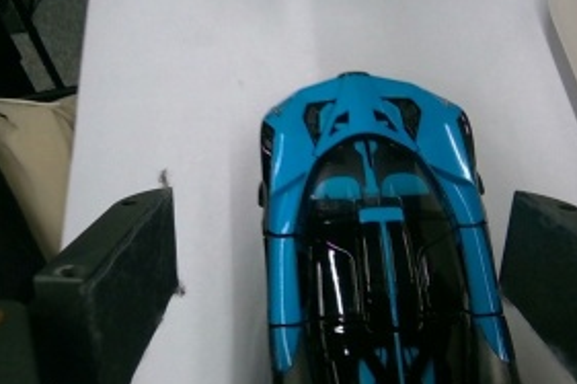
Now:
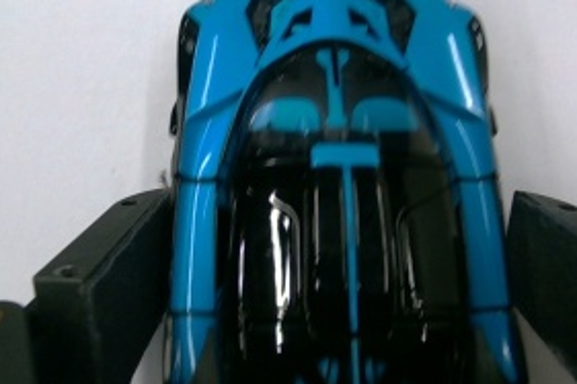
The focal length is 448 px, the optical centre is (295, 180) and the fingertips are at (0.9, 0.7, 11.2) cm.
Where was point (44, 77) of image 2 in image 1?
[155, 153]
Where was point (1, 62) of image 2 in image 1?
[124, 144]
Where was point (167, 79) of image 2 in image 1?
[243, 152]
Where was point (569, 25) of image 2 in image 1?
[533, 93]
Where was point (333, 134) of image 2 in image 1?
[371, 200]
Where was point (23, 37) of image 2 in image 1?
[139, 126]
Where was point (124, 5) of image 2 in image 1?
[207, 99]
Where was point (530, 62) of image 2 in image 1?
[506, 122]
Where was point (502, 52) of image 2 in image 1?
[483, 116]
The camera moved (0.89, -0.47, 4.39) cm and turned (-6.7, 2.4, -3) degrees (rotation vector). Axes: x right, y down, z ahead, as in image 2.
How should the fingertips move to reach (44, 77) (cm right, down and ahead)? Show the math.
Same point in image 1: (155, 153)
Lens distortion: small
With the camera's turn undone = (155, 153) rotated by (6.7, -2.4, 3) degrees = (135, 91)
Shift in x = 135 − 44 = 91 px
Pixels from centre = 135 − 295 = -160 px
Depth = (focal length × move right − pixels from centre × move ahead) ÷ shift = (448 × 0.89 − (-160) × 4.39) ÷ 91 = (398.72 − (-702.4)) ÷ 91 = 1101.12 ÷ 91 = 12.1 cm
Right of the camera = (x − centre x) × depth ÷ focal length = (44 − 295) × 12.1 ÷ 448 = -6.8 cm
Down from the camera = (y − centre y) × depth ÷ focal length = (77 − 180) × 12.1 ÷ 448 = -2.8 cm
Offset = (right, down, depth) − fingertips = (-6.8, -2.8, 12.1) − (0.9, 0.7, 11.2) = (-7.7, -3.5, 0.9) cm
Between the fingers? no
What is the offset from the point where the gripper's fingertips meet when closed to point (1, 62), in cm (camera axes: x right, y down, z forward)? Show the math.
Same point in image 1: (124, 144)
Lens distortion: small
With the camera's turn undone = (124, 144) rotated by (6.7, -2.4, 3) degrees = (102, 80)
Shift in x = 102 − 1 = 101 px
Pixels from centre = 102 − 295 = -193 px
Depth = (focal length × move right − pixels from centre × move ahead) ÷ shift = (448 × 0.89 − (-193) × 4.39) ÷ 101 = (398.72 − (-847.27)) ÷ 101 = 1245.99 ÷ 101 = 12.3 cm
Right of the camera = (x − centre x) × depth ÷ focal length = (1 − 295) × 12.3 ÷ 448 = -8.1 cm
Down from the camera = (y − centre y) × depth ÷ focal length = (62 − 180) × 12.3 ÷ 448 = -3.2 cm
Offset = (right, down, depth) − fingertips = (-8.1, -3.2, 12.3) − (0.9, 0.7, 11.2) = (-9.0, -3.9, 1.1) cm
Between the fingers? no
